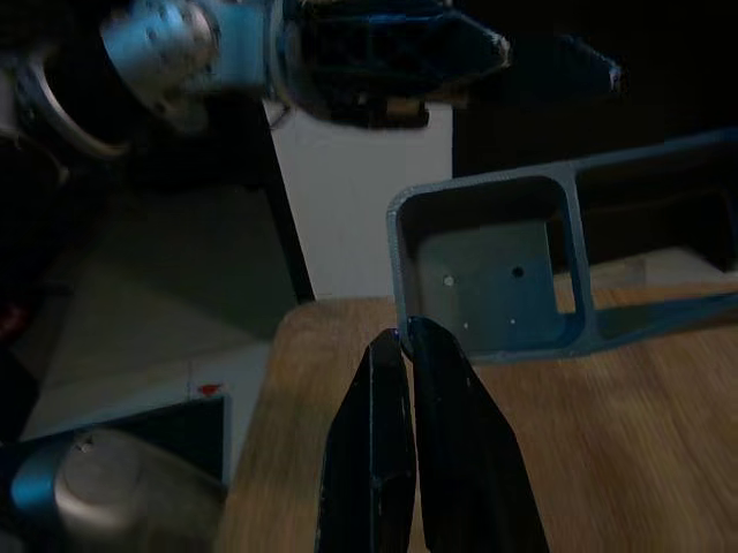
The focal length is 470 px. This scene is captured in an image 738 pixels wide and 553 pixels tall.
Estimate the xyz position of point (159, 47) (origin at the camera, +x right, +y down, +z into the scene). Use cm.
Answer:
(-9.3, -10.0, 20.9)

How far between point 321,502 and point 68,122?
247mm

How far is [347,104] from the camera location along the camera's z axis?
0.20 m

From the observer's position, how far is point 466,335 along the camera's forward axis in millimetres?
126

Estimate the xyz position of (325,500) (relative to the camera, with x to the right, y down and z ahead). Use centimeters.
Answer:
(-0.6, 3.2, 6.4)

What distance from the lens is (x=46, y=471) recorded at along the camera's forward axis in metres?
0.31

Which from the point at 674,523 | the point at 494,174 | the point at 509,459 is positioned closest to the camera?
the point at 509,459

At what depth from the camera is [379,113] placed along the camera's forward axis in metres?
0.19

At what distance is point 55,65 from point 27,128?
0.04 m

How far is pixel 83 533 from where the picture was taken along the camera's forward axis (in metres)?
0.30

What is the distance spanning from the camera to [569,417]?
0.935 ft

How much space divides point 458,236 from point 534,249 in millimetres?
21

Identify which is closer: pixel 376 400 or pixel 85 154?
pixel 376 400

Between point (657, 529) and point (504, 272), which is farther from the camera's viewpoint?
point (657, 529)

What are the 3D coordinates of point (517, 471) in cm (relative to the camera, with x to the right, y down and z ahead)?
(2.2, 2.9, 6.8)

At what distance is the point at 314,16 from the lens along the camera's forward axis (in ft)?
0.57

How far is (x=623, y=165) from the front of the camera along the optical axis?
114 millimetres

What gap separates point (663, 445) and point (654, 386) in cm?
4.8

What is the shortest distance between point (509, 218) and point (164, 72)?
0.18 meters

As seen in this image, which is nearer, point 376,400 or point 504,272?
point 376,400

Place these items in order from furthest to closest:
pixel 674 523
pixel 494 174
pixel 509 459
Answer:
pixel 674 523 → pixel 494 174 → pixel 509 459

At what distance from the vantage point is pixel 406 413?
3.01 inches

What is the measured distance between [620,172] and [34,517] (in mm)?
382
